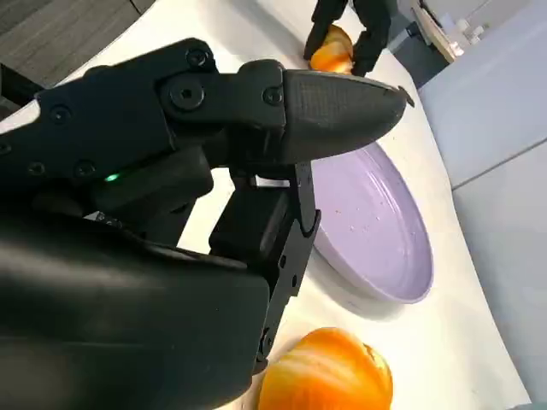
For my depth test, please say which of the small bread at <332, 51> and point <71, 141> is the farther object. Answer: The small bread at <332, 51>.
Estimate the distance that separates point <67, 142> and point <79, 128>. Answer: 0.3 centimetres.
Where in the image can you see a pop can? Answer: No pop can in view.
